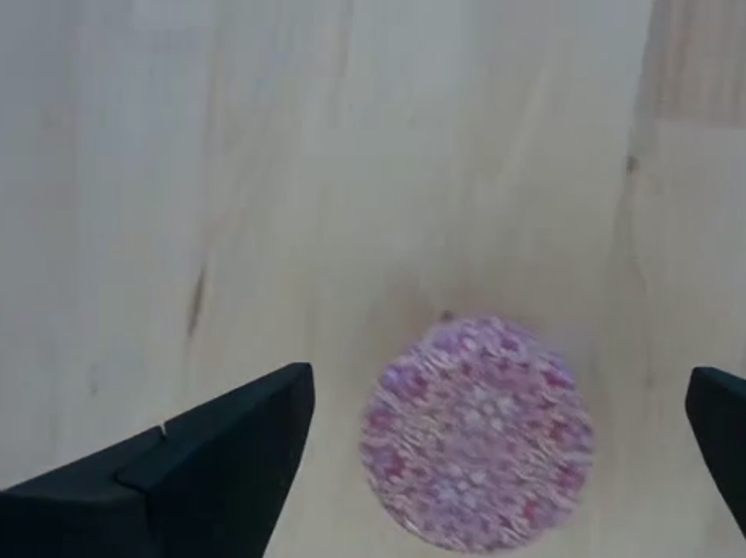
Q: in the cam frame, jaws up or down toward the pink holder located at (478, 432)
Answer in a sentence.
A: Move the hand down.
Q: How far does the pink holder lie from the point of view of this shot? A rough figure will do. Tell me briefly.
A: Depth: 14 centimeters.
